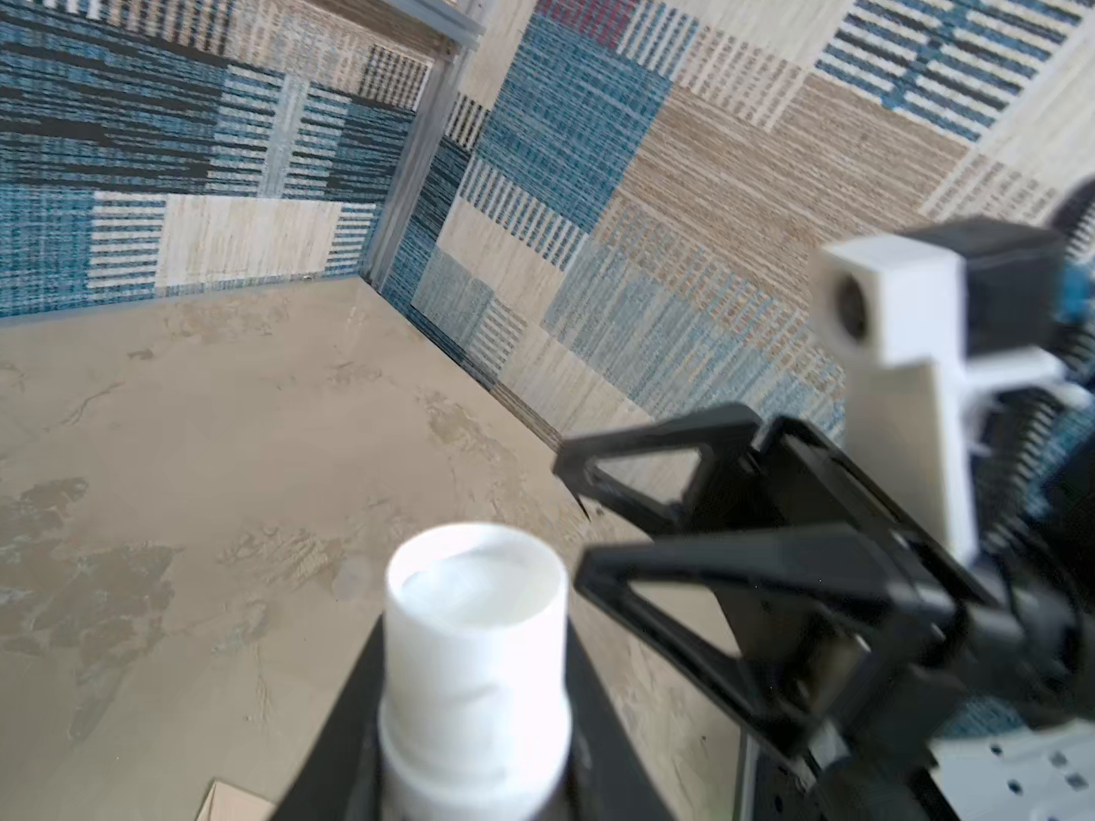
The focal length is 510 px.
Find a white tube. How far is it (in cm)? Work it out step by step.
Location: (475, 704)
Edge pixels: (385, 672), (563, 672)
Apparent span = 563 - 385 = 178 px
True span ≈ 2.2 cm
Distance = focal length × true span / apparent span = 510 × 2.2 / 178 = 6.3 cm
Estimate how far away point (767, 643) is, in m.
0.156
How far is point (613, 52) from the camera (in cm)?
62.9
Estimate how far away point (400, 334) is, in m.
0.754
